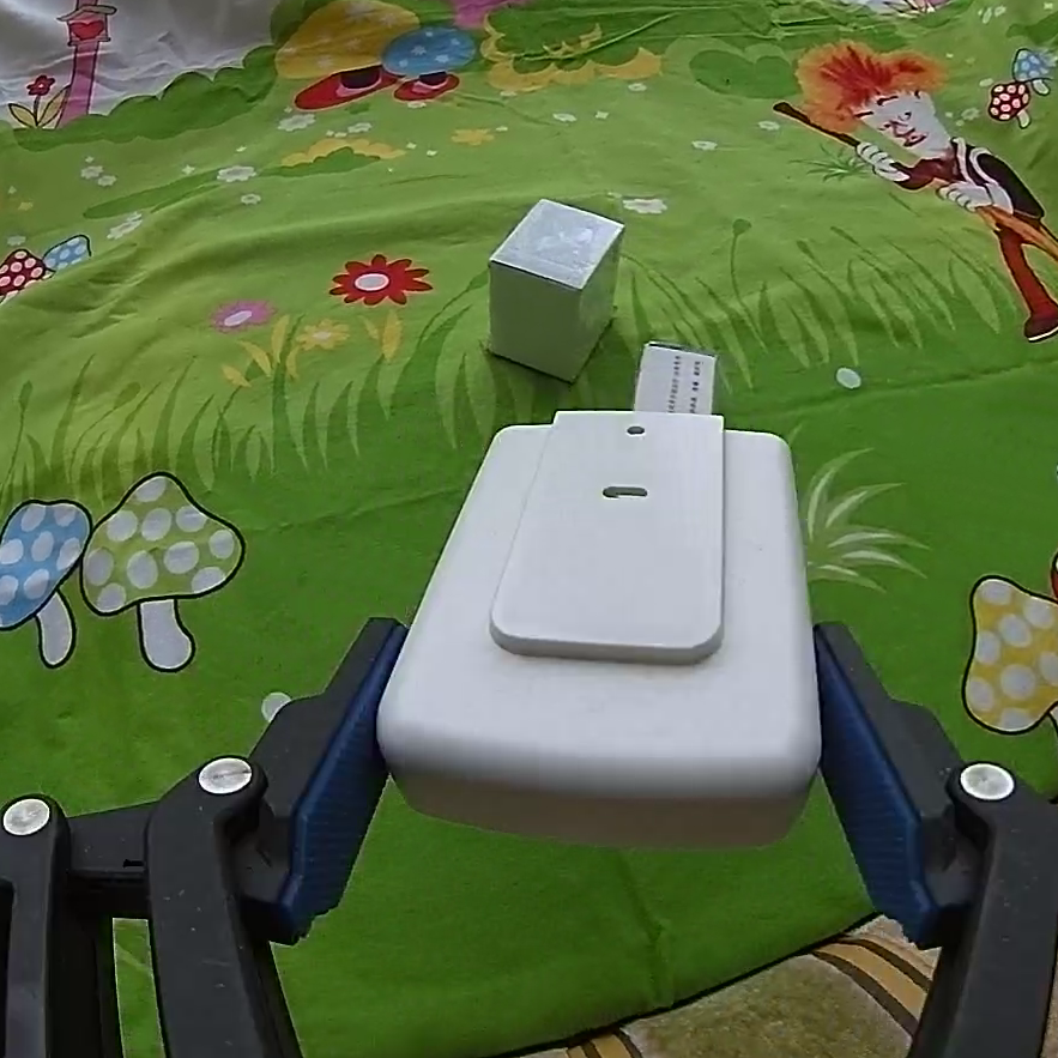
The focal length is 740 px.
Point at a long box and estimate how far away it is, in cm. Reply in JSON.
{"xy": [677, 382], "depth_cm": 22.1}
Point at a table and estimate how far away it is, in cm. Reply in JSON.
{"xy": [162, 352], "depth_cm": 25.1}
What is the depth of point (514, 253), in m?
0.234
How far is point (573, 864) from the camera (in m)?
0.166
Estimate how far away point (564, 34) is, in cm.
41.5
